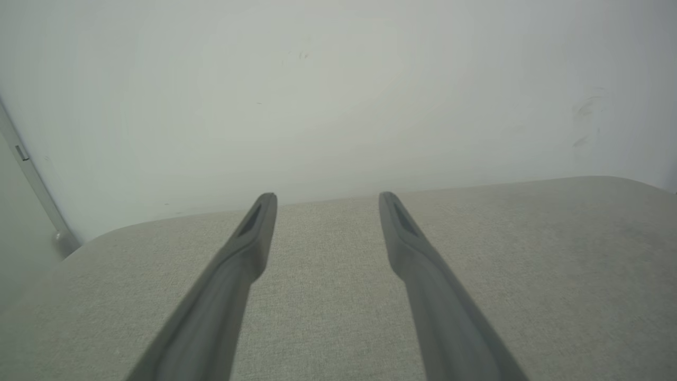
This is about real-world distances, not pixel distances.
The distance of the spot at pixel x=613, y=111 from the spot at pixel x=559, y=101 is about 194 millimetres.
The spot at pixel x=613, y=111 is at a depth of 673 millimetres.
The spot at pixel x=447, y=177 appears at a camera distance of 690 millimetres.
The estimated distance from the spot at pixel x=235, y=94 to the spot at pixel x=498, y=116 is 634 millimetres.
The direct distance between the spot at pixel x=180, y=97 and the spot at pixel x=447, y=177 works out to 674 millimetres.
